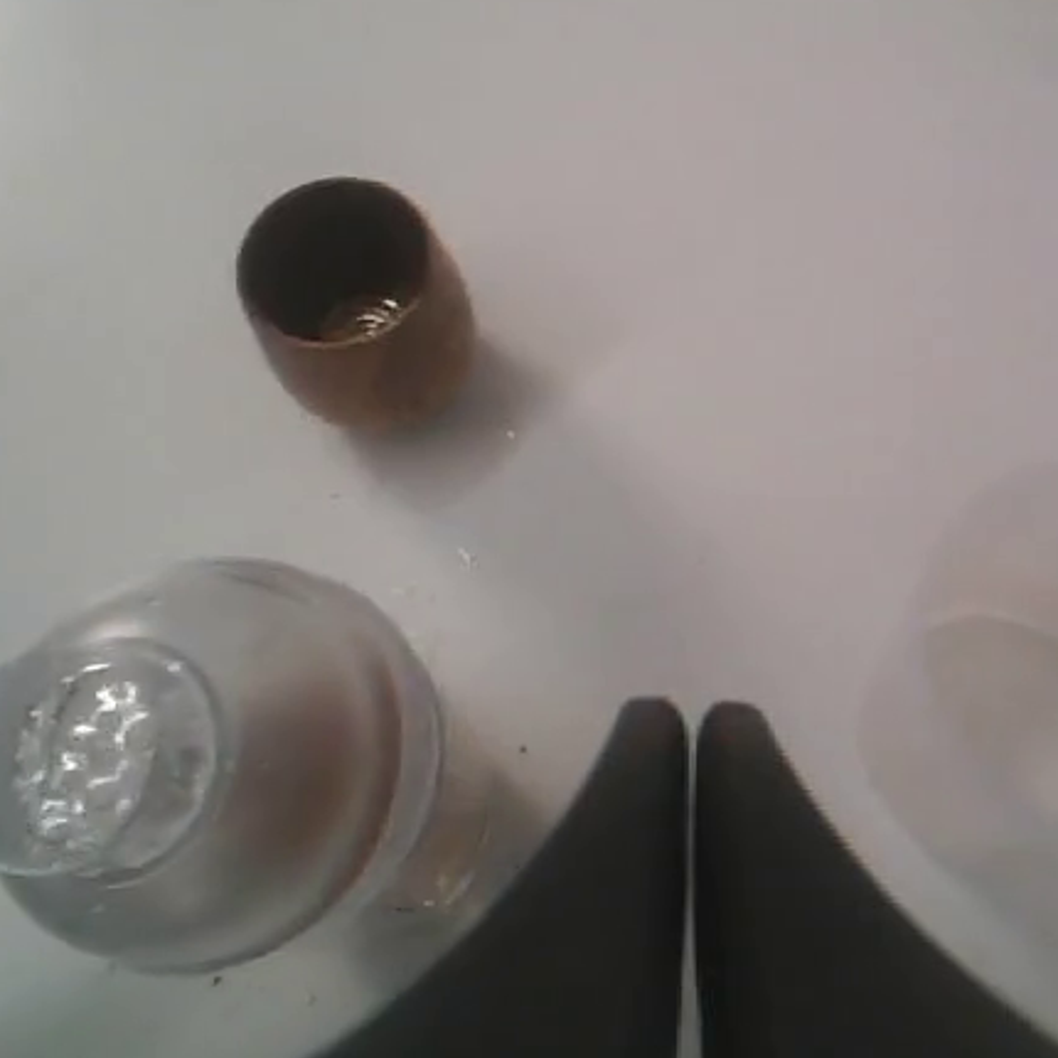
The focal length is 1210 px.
[request] For this image, determine the depth of the brown wooden cup seen at column 350, row 284. Tell me briefly.
[reply] 41.3 cm or so.
[request] Can the hand, opened 3.6 cm, get around the brown wooden cup seen at column 350, row 284? Return a boolean.
[reply] False
